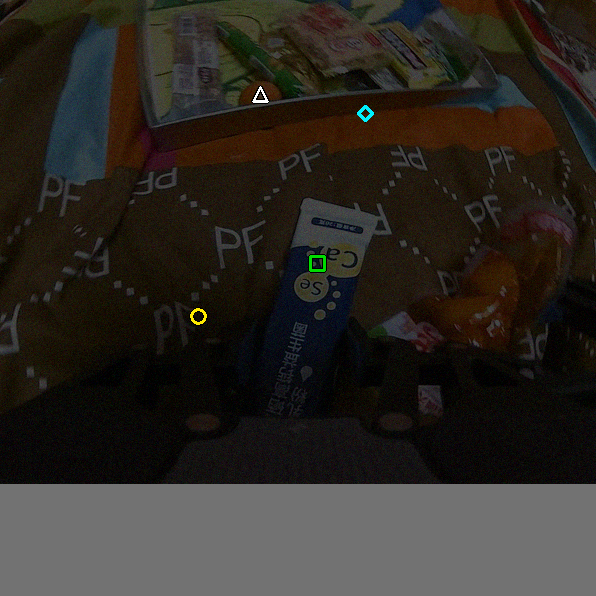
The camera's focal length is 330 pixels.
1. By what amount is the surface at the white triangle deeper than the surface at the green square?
Subtracting the depth of the surface at the green square from that of the surface at the white triangle gives 6.7 cm.
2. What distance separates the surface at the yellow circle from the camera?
The surface at the yellow circle has a depth from the camera of 15.4 cm.
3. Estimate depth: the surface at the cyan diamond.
The surface at the cyan diamond is at a depth of 26.6 cm.
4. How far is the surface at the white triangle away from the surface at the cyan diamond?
The surface at the cyan diamond lies at a distance from the surface at the white triangle of about 9.5 cm.
